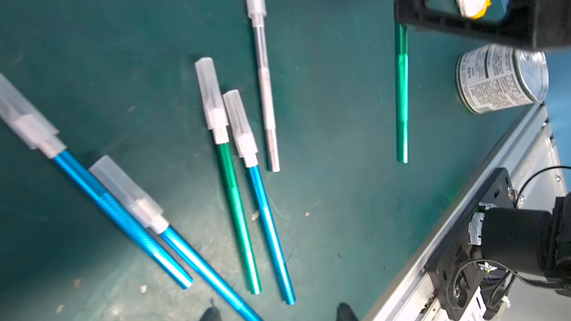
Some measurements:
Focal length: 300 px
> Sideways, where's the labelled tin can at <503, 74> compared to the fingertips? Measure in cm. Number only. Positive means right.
+23.4
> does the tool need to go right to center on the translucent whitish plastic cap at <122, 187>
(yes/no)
no
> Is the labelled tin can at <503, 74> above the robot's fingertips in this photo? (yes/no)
yes
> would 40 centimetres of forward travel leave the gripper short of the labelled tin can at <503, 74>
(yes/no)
no
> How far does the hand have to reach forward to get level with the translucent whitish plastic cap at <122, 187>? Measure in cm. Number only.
6.5
